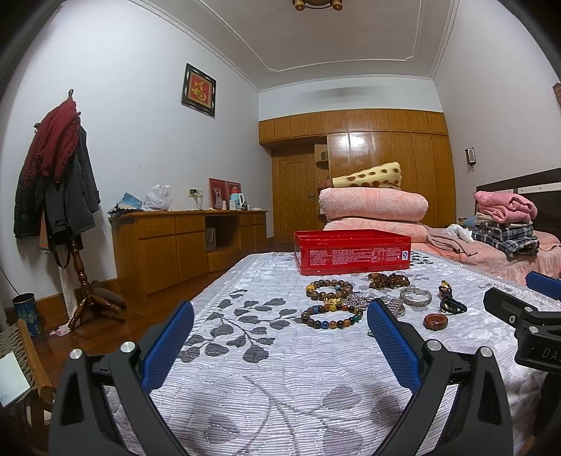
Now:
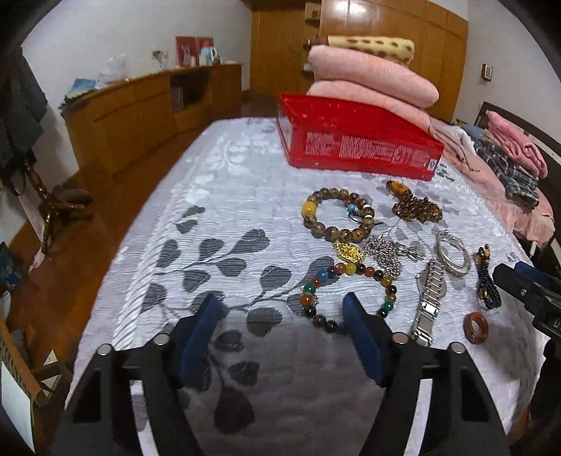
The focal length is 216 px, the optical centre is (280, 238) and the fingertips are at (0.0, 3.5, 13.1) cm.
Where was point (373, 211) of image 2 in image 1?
[351, 285]
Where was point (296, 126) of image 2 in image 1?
[303, 247]
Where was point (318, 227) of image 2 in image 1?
[313, 293]
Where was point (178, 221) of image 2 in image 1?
[230, 293]
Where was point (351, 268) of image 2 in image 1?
[333, 306]
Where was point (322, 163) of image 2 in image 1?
[322, 271]
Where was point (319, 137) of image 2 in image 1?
[317, 253]
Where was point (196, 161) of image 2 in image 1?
[238, 272]
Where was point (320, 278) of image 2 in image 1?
[313, 311]
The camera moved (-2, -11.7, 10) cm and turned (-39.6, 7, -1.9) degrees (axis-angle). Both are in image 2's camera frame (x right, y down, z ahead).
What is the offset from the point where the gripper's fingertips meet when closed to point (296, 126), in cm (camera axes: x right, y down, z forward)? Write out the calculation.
Match in image 1: (303, 247)
Lens distortion: too large to triangulate
Estimated depth ~ 22.6 cm
Right of the camera ~ 1.8 cm
Down from the camera ~ -13.1 cm
From the fingertips = (right, down, depth) - fingertips = (1.8, -13.1, 22.6) - (0.0, 3.5, 13.1) = (1.8, -16.6, 9.5) cm
Is that point where the fingertips would close? no
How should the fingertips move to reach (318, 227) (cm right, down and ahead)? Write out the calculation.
Match in image 1: (313, 293)
Lens distortion: small
Corrected for the turn = (313, 293) rotated by (39.6, -7, 1.9) degrees = (287, 137)
Disparity in y = 137 - 227 = -90 px
Pixels from centre = 137 - 238 = -101 px
Depth = (focal length * move down - pixels from centre * move ahead) / disparity = (216 * (-11.7) - (-101) * 10) / (-90) = (-2527.2 - (-1010)) / (-90) = -1517.2 / (-90) = 16.9 cm
Right of the camera = (x - centre x) * depth / focal length = (318 - 280) * 16.9 / 216 = 3.0 cm
Down from the camera = (y - centre y) * depth / focal length = (227 - 238) * 16.9 / 216 = -0.9 cm
From the fingertips = (right, down, depth) - fingertips = (3.0, -0.9, 16.9) - (0.0, 3.5, 13.1) = (3.0, -4.4, 3.8) cm
Is that point where the fingertips would close? no
